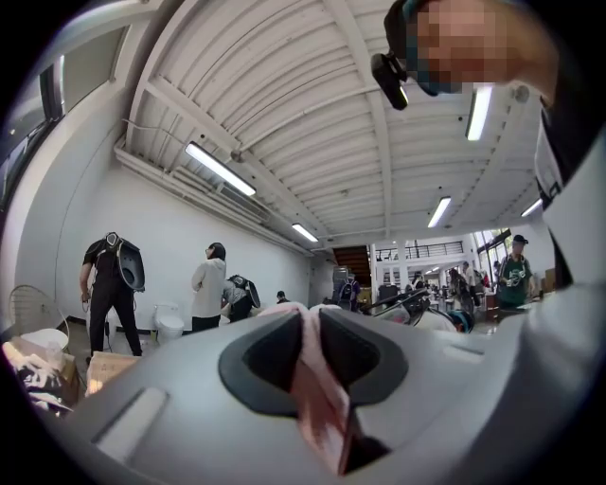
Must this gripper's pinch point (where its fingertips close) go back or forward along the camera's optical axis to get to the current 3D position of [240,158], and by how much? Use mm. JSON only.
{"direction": "forward", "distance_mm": 1303}

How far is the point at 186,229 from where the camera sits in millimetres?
2205

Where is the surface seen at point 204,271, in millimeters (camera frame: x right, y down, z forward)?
(-974, 288, 1181)

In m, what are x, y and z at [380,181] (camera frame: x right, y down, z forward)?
(1.209, -0.989, 2.085)

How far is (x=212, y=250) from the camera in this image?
54.26 inches

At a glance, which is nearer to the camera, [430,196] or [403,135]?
[403,135]

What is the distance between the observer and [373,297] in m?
3.878

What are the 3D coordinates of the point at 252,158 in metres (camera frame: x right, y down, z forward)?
(-0.763, -1.168, 1.767)

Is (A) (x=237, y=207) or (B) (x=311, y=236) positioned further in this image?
(B) (x=311, y=236)

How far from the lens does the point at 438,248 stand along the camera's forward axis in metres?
3.761

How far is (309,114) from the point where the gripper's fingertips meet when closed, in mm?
1847

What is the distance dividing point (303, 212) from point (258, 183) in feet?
3.613

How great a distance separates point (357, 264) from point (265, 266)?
3186 mm

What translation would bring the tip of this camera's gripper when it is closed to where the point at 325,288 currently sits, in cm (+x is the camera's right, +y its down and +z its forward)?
(67.1, 165.8, 488.2)

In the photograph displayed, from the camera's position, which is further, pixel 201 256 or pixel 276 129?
pixel 201 256

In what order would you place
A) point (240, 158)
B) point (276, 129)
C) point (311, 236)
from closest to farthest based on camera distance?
point (276, 129) → point (240, 158) → point (311, 236)

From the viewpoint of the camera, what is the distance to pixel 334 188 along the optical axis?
239.3 cm

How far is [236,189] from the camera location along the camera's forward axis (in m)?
2.393

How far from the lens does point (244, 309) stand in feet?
6.364

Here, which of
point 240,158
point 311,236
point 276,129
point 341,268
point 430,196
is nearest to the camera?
point 276,129

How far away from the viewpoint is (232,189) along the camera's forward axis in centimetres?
232.5

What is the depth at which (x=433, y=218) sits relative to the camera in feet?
7.772

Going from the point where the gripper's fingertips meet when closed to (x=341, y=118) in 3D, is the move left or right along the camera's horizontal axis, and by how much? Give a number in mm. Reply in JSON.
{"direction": "right", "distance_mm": 377}

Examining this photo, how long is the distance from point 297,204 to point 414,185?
2.162 meters

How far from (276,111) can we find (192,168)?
1792 millimetres

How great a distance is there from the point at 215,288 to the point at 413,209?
3722mm

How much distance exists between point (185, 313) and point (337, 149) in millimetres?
3610
